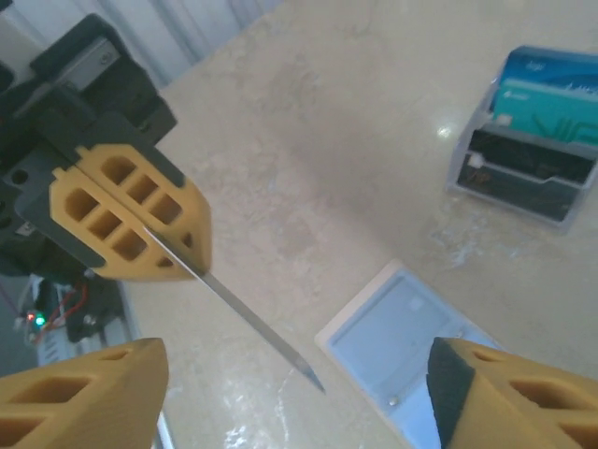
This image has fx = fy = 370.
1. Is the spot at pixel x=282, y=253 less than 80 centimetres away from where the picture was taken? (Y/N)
Y.
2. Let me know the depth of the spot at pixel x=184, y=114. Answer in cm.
57.5 centimetres.
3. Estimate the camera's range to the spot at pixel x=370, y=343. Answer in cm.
30.8 centimetres.
